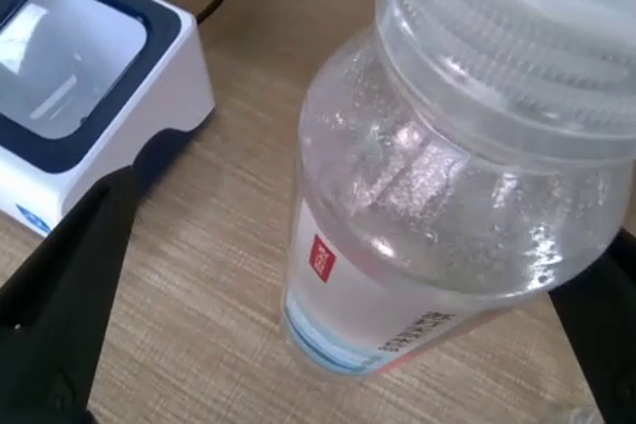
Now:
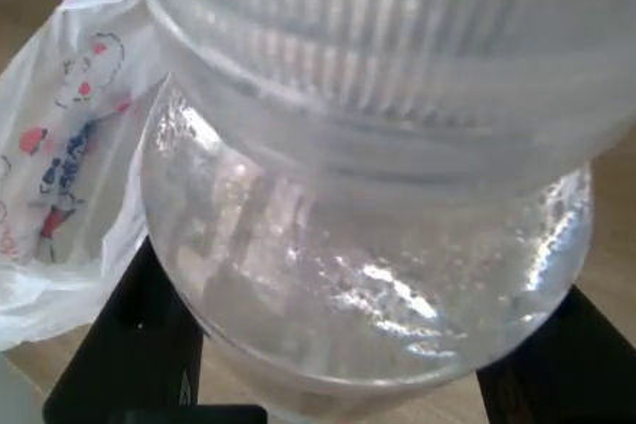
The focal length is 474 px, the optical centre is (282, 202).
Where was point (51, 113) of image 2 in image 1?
out of view
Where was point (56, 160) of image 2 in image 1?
out of view
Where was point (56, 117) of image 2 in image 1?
out of view
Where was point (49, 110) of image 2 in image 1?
out of view
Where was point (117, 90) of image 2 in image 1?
out of view
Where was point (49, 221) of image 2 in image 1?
out of view
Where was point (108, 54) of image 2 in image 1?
out of view
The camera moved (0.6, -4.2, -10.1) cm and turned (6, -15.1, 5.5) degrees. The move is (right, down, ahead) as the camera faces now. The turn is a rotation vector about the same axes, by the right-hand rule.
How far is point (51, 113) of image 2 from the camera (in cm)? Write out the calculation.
Match in image 1: out of view, so can't triangulate
Depth by eye: about 46.1 cm
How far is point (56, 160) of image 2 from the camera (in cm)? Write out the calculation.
Match in image 1: out of view, so can't triangulate
Depth by eye: about 46.8 cm
